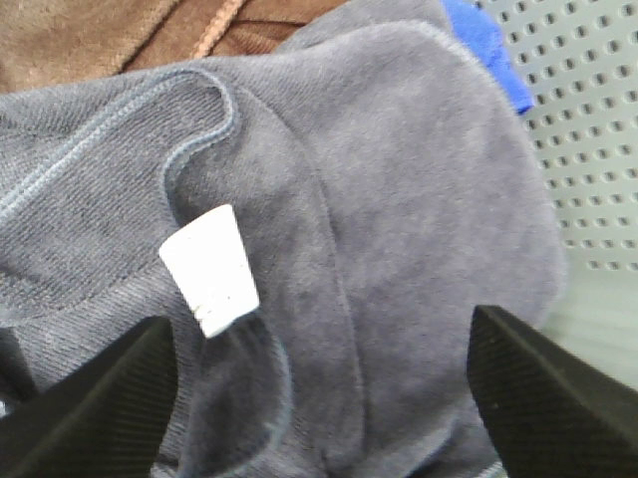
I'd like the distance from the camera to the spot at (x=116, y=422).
88 mm
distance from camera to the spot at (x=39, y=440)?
69 mm
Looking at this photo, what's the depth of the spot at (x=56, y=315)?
151 mm
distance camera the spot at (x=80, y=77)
149 mm
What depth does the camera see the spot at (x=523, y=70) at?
228 mm
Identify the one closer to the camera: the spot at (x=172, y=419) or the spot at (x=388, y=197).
The spot at (x=172, y=419)
